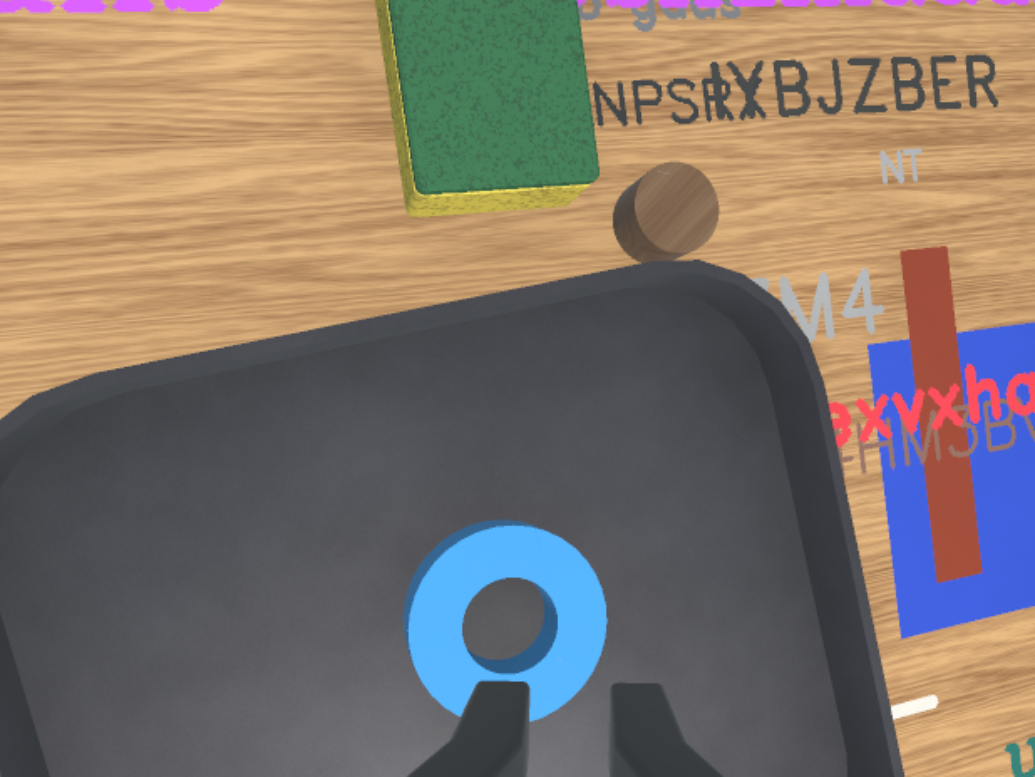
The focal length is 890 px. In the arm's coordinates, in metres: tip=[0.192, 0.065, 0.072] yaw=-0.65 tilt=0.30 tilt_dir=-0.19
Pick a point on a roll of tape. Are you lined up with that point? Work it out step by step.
Roll of tape: at (483, 563)
Where the gripper would land: (462, 594)
Offset right in the image ≈ 0.007 m
Offset up in the image ≈ 0.010 m
Image right, in the arm's axes = (cos(yaw), sin(yaw)) = (cos(-0.65), sin(-0.65)) = (0.796, -0.605)
Image up, in the arm's axes = (-sin(yaw), cos(yaw)) = (0.605, 0.796)
Move = offset right × image right + offset up × image up = 0.007 × (0.796, -0.605) + 0.010 × (0.605, 0.796) = (0.012, 0.004) m
Target = tip + move = (0.192, 0.065) + (0.012, 0.004) = (0.204, 0.069) m
Length of the move = √(0.012² + 0.004²) = 0.013 m
Lined up (within 0.02 m)? 0.013 < 0.02, so yes
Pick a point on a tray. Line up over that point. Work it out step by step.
Tray: at (305, 530)
Where the gripper would land: (462, 594)
Offset right in the image ≈ -0.049 m
Offset up in the image ≈ 0.019 m
Image right, in the arm's axes = (cos(yaw), sin(yaw)) = (cos(-0.65), sin(-0.65)) = (0.796, -0.605)
Image up, in the arm's axes = (-sin(yaw), cos(yaw)) = (0.605, 0.796)
Move = offset right × image right + offset up × image up = -0.049 × (0.796, -0.605) + 0.019 × (0.605, 0.796) = (-0.028, 0.045) m
Target = tip + move = (0.192, 0.065) + (-0.028, 0.045) = (0.164, 0.110) m
Length of the move = √((-0.028)² + 0.045²) = 0.053 m
Lined up before the move (within 0.02 m)? 0.053 ≥ 0.02, so no
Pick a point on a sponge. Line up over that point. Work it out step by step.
Sponge: at (488, 104)
Where the gripper would land: (462, 594)
Offset right in the image ≈ 0.002 m
Offset up in the image ≈ 0.152 m
Image right, in the arm's axes = (cos(yaw), sin(yaw)) = (cos(-0.65), sin(-0.65)) = (0.796, -0.605)
Image up, in the arm's axes = (-sin(yaw), cos(yaw)) = (0.605, 0.796)
Move = offset right × image right + offset up × image up = 0.002 × (0.796, -0.605) + 0.152 × (0.605, 0.796) = (0.094, 0.120) m
Target = tip + move = (0.192, 0.065) + (0.094, 0.120) = (0.286, 0.185) m
Length of the move = √(0.094² + 0.120²) = 0.152 m
Lined up before the move (within 0.02 m)? 0.152 ≥ 0.02, so no
